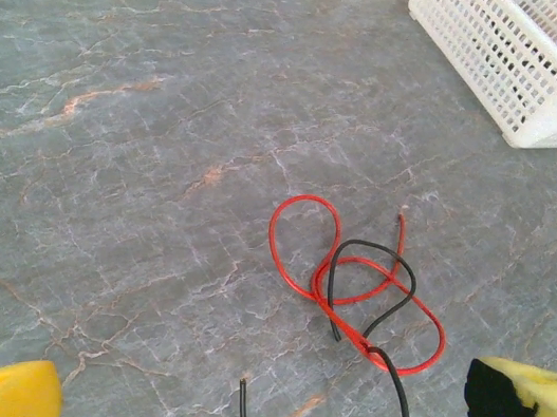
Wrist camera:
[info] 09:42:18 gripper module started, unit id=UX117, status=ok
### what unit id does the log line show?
the log line shows unit id UX117.

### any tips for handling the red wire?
lift gently, don't yank the tangle

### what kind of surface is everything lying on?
it's a grey, marble-look surface with pale and rusty veins.

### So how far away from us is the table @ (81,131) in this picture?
Approximately 28.5 cm.

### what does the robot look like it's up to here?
it seems to be getting ready to pick up or untangle some wires.

